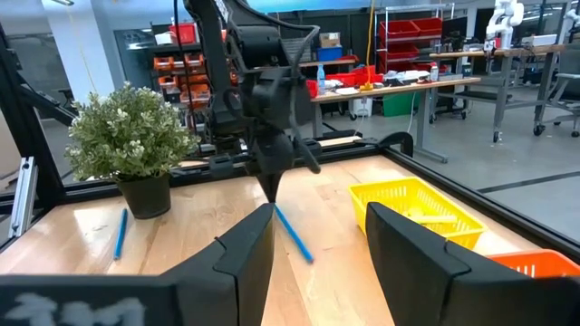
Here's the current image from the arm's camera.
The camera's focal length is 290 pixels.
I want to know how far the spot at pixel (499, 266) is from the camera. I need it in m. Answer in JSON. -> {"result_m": 0.060}
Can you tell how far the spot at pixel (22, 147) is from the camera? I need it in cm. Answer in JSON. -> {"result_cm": 54.4}
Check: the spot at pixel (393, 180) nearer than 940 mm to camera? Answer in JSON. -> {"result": true}
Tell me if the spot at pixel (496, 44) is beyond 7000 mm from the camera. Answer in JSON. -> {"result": false}
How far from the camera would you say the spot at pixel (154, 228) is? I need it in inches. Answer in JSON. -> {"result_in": 18.9}
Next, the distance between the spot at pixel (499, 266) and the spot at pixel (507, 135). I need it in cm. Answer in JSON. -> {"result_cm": 426.4}
